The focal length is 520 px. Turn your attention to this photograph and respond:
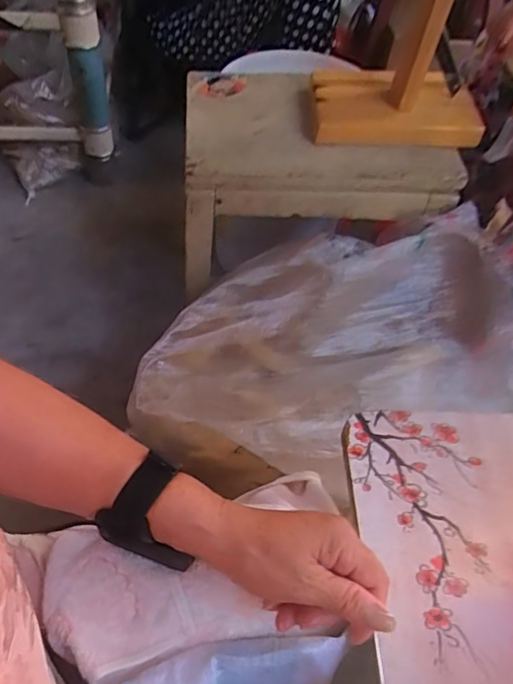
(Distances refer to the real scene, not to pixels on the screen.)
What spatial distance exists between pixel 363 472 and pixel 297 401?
0.730 ft

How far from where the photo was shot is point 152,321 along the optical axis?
113.1cm

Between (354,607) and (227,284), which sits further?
(227,284)

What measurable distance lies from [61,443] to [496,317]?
0.570 m

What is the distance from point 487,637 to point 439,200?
585mm

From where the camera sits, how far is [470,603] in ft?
1.127

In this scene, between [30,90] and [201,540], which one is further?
[30,90]

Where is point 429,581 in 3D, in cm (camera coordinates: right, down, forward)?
(11.9, 16.9, 35.3)

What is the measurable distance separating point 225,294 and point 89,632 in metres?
0.502

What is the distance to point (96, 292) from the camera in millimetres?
1205

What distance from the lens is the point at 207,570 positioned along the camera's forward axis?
0.353m

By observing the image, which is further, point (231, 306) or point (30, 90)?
point (30, 90)

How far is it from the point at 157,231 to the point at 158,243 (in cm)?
4.4

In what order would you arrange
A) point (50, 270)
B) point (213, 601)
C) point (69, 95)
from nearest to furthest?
point (213, 601)
point (50, 270)
point (69, 95)

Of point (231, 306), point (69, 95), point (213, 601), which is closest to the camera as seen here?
point (213, 601)

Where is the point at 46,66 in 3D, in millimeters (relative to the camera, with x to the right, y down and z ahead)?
(-545, -675, 1429)

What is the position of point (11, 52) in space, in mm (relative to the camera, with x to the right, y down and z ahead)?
(-643, -721, 1444)

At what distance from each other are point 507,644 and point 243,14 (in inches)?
54.31

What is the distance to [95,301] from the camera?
119.6 centimetres

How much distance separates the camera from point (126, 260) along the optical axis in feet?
4.075

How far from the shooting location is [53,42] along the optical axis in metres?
1.332

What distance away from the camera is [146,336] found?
1.118 metres

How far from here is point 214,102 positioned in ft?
2.777
